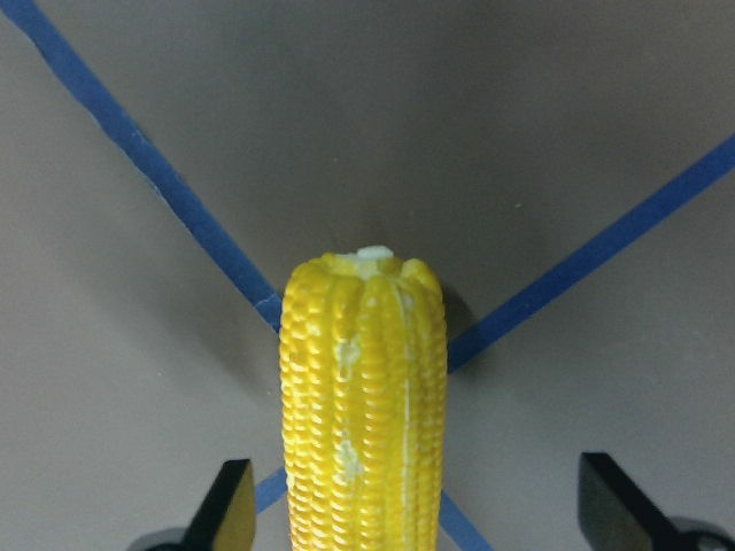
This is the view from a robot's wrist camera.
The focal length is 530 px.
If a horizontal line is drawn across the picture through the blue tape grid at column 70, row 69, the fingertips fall below it.
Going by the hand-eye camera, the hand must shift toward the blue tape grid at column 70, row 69 up.
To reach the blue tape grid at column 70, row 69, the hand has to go left.
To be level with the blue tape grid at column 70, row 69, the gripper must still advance 1 in.
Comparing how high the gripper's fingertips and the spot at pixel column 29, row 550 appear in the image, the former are higher.
